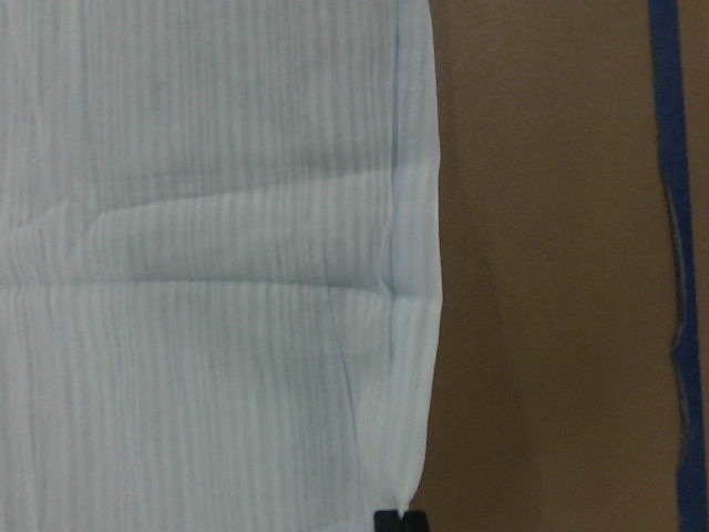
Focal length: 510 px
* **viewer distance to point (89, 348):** 19.1 centimeters
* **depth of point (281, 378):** 18.6 centimeters
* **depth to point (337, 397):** 18.4 centimeters
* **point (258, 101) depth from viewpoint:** 18.7 centimeters
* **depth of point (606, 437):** 17.6 centimeters
